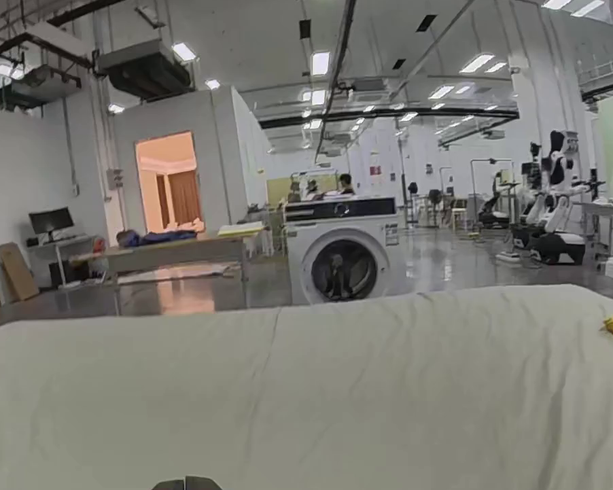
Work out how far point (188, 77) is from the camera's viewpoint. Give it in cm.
roughly 647.5 cm

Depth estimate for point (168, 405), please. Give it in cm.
roughly 53.9 cm

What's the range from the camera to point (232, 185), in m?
roughly 6.833 m

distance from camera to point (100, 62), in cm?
roughly 505.2 cm

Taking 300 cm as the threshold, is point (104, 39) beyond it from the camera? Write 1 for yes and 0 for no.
1

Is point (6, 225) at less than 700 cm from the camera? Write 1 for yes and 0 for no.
1

